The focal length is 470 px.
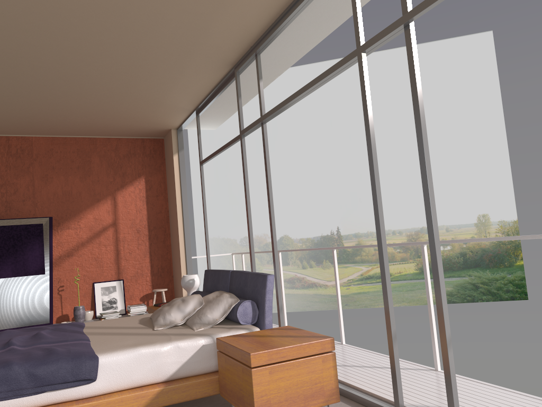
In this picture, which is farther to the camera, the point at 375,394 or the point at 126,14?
the point at 126,14

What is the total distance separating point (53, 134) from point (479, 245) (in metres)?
19.9

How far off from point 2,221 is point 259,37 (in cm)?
460

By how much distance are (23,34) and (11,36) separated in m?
0.11

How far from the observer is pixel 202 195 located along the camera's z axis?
21.7ft

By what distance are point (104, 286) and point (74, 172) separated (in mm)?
1867

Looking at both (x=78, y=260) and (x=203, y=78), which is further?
(x=78, y=260)

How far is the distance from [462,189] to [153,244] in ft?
59.8

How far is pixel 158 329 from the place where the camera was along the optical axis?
3756 mm

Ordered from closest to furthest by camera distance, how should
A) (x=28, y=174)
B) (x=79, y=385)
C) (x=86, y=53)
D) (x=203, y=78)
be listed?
1. (x=79, y=385)
2. (x=86, y=53)
3. (x=203, y=78)
4. (x=28, y=174)

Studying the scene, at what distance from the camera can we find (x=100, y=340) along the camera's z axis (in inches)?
138

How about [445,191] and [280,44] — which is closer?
[280,44]

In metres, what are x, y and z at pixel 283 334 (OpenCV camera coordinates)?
(0.08, 0.87, 3.13)

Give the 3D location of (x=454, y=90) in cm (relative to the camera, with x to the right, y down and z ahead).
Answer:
(884, -542, 2263)

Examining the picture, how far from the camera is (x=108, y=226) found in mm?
7549

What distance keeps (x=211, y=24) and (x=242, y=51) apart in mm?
675

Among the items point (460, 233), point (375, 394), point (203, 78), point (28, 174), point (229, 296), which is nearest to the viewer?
point (375, 394)

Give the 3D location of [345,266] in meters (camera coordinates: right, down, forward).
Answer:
(3.71, 3.13, 23.44)

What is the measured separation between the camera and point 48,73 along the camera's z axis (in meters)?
4.94

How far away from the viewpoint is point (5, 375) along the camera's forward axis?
2.74m

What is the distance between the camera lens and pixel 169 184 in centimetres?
789

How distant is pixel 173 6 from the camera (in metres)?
3.82

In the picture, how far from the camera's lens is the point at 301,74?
24632mm
